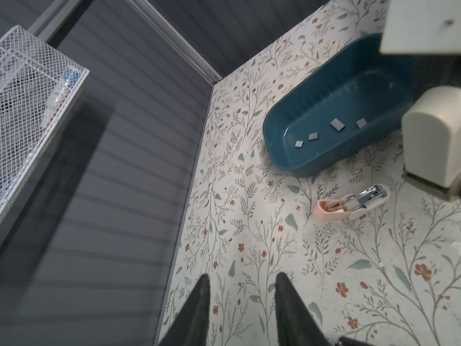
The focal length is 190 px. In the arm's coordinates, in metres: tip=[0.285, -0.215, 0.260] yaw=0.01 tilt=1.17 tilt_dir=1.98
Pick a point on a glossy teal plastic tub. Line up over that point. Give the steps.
Glossy teal plastic tub: at (361, 85)
Spot straight below the gripper: (371, 292)
Offset right in the image ≈ 0.085 m (measured in the arm's xy plane; from this camera angle, the point appears left of the landing spot)
Offset up in the image ≈ 0.316 m
Image right, in the arm's axes = (cos(yaw), sin(yaw)) = (cos(0.01), sin(0.01)) = (1.000, 0.010)
Image up, in the arm's axes = (-sin(yaw), cos(yaw)) = (-0.010, 1.000)
Move = offset right * image right + offset up * image up = 0.085 * (1.000, 0.010) + 0.316 * (-0.010, 1.000) = (0.082, 0.317) m
Target = tip + move = (0.285, -0.215) + (0.082, 0.317) = (0.367, 0.102) m
Length of the move = sqrt(0.082^2 + 0.317^2) = 0.327 m
Lined up already (within 0.02 m)? 0.327 >= 0.02, so no
